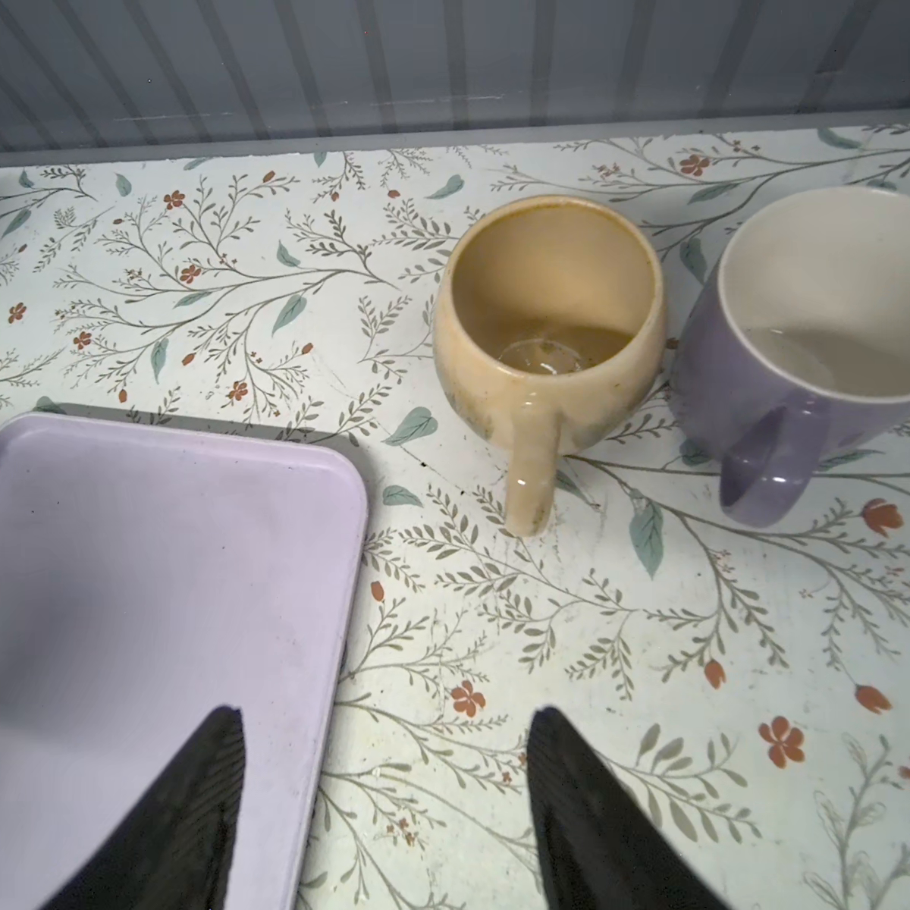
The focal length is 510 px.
Query: If the aim is to nudge the tan mug at (x=552, y=292) so it ends up further from the purple mug at (x=850, y=314), should the gripper contact the tan mug at (x=552, y=292) on its left or right side from the camera's perspective?
Result: Right
Query: With the least rotation, the arm should get the lilac tray at (x=142, y=576) off the edge of the image. Should the camera yaw left or right?
Result: Right
Query: Would pushing the tan mug at (x=552, y=292) to the right, as seen from the camera, move it toward the purple mug at (x=850, y=314)?
Result: Yes
